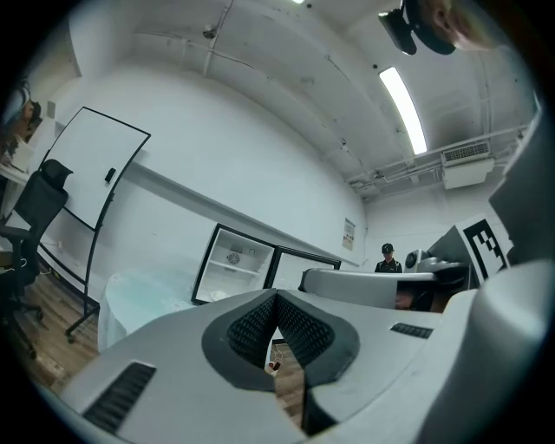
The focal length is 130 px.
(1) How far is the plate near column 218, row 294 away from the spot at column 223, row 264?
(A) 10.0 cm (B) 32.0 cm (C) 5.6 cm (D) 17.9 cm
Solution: D
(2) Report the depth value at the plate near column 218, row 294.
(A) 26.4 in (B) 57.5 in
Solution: A
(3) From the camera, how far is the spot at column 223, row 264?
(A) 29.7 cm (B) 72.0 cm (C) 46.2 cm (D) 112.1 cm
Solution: B
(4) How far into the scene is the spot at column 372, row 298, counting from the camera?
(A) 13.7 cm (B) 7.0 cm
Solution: B
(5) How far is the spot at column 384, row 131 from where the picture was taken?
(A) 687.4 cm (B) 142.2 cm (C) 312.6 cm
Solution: B
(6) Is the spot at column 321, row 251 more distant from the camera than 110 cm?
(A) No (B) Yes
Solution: B
